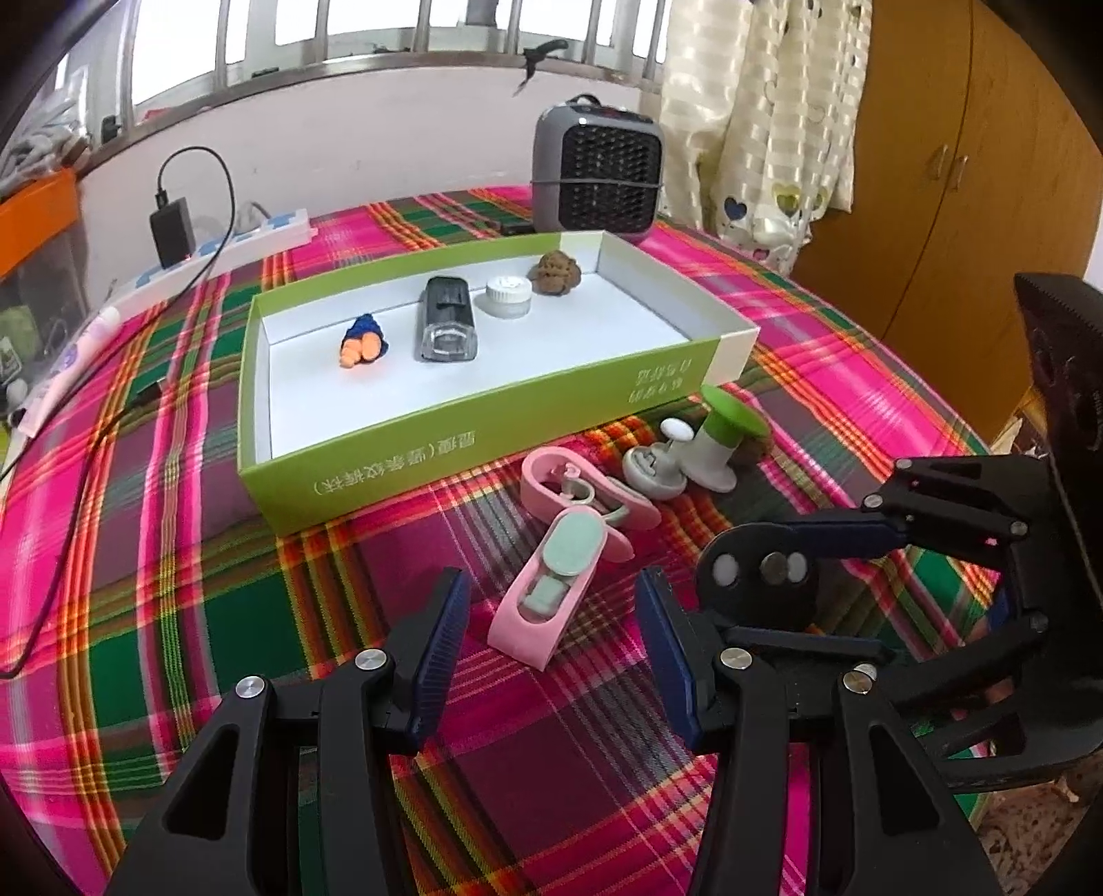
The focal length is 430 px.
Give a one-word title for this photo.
Tabletop
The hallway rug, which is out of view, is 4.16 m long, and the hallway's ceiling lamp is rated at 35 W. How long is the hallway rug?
The hallway rug is 4.16 m long.
I need to know which of the white jar at (509,297) and the grey-white knob at (655,466) is farther from the camera.
the white jar
Jaw opening for the white jar at (509,297)?
0.03 metres
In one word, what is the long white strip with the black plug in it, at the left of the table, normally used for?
Power
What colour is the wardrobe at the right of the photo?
The wardrobe is brown.
